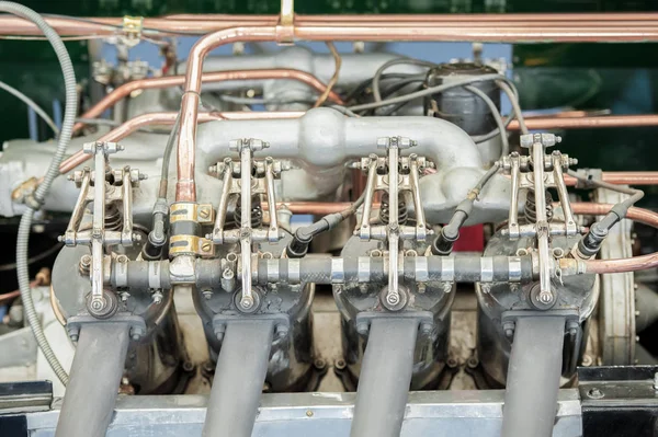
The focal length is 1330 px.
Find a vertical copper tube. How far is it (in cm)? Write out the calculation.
Pixel: (193, 102)
Edge pixels: (176, 198), (228, 30)
Size in the image = sqrt((228 - 176)^2 + (198 - 30)^2) = 176 px
Real size ≈ 20.1 cm
Depth = focal length * real size / size in the image = 1330 * 20.1 / 176 = 151.9 cm
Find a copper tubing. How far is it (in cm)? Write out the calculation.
Pixel: (210, 79)
Edge pixels: (82, 114), (335, 92)
Size in the image = sqrt((335 - 82)^2 + (114 - 92)^2) = 254 px
Real size ≈ 33.2 cm
Depth = focal length * real size / size in the image = 1330 * 33.2 / 254 = 173.8 cm
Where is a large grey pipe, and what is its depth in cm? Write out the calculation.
Pixel: (312, 160)
Edge pixels: (0, 160), (509, 182)
Size in the image = sqrt((509 - 0)^2 + (182 - 160)^2) = 509 px
Real size ≈ 60.1 cm
Depth = focal length * real size / size in the image = 1330 * 60.1 / 509 = 157.0 cm
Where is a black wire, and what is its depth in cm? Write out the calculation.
Pixel: (370, 81)
Edge pixels: (344, 99), (417, 75)
Size in the image = sqrt((417 - 344)^2 + (99 - 75)^2) = 77 px
Real size ≈ 10.3 cm
Depth = focal length * real size / size in the image = 1330 * 10.3 / 77 = 177.9 cm
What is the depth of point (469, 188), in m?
1.511
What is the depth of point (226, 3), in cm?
190.9
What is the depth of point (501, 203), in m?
1.508
